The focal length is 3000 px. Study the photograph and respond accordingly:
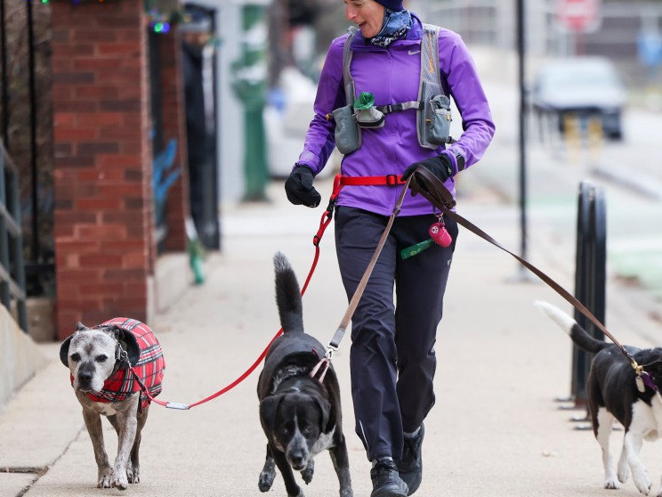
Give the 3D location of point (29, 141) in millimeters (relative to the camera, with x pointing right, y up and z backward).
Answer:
(-2016, 718, -20062)

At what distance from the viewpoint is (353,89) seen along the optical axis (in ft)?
36.9

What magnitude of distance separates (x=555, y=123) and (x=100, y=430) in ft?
200

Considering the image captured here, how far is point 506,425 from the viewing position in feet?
50.6

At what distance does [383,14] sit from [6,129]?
7716 millimetres

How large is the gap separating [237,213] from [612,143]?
32138 mm

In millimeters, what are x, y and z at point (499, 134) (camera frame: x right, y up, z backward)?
(4385, 2951, -77926)

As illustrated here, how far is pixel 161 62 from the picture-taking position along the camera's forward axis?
2479 centimetres

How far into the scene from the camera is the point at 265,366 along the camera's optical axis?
10.9 metres

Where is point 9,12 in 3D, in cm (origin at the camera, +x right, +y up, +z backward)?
(-220, 161, -2045)

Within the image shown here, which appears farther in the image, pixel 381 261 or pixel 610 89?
pixel 610 89

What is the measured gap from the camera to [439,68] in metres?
11.3

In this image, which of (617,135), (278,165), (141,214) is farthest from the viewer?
(617,135)

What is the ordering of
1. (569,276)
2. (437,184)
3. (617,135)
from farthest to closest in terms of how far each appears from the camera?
(617,135) > (569,276) > (437,184)

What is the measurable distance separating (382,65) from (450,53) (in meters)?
0.26

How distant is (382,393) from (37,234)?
8.48 m

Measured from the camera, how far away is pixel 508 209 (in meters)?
41.4

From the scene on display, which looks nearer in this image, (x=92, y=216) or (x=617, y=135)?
(x=92, y=216)

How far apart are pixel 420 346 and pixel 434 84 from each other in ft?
3.29

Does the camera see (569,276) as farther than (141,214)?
Yes

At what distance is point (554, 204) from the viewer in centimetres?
4384

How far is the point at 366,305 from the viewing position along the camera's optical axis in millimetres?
11001

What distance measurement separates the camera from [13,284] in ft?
59.2
